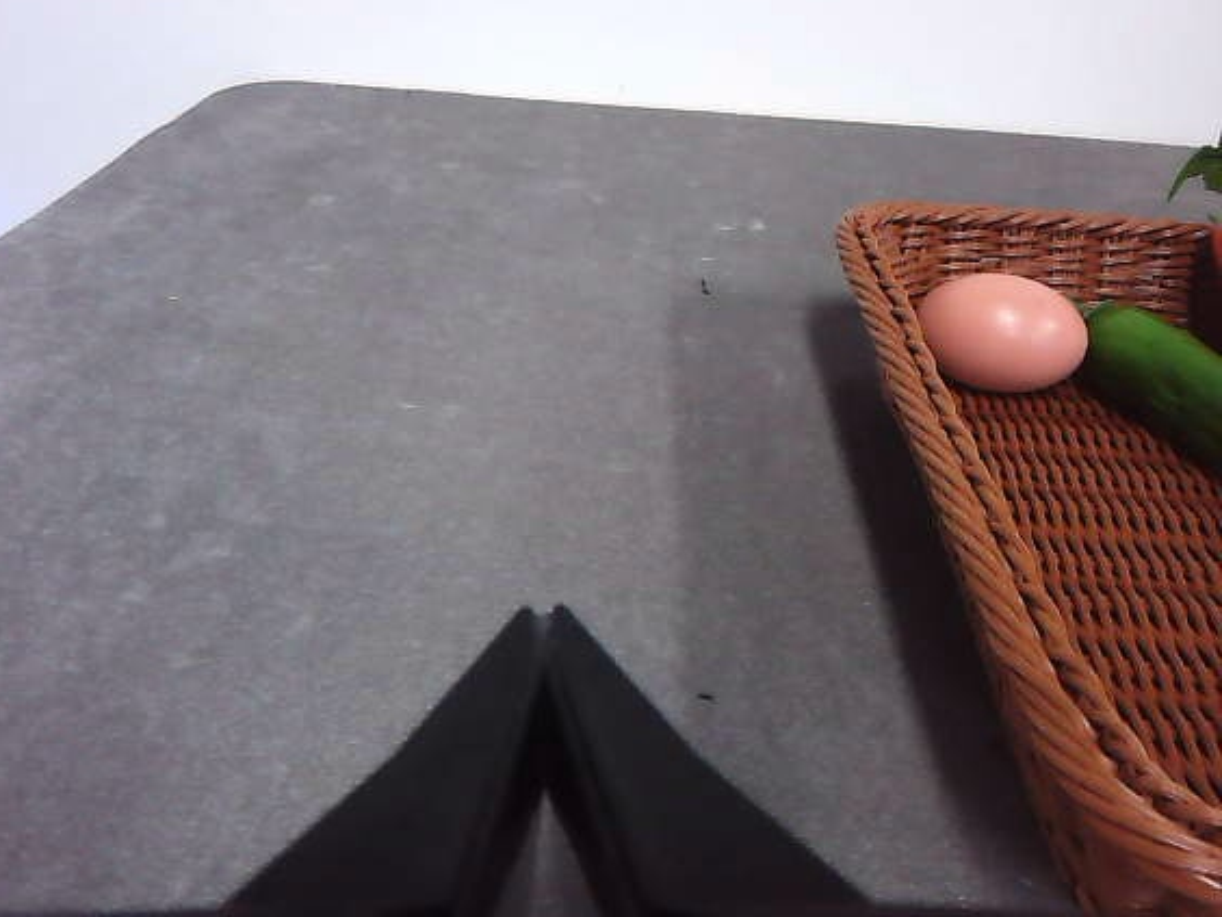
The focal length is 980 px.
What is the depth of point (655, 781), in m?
0.081
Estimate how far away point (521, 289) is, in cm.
46.4
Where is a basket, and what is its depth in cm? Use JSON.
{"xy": [1080, 525], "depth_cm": 31.4}
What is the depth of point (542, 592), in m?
0.297
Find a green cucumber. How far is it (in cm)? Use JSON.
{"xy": [1151, 365], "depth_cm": 34.7}
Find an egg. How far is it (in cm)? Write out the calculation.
Position in the image: (1002, 332)
Endpoints: (1003, 274), (1003, 391)
Apparent size = 391 − 274 = 117 px
Real size ≈ 4.4 cm
Depth = focal length × real size / apparent size = 980 × 4.4 / 117 = 36.9 cm
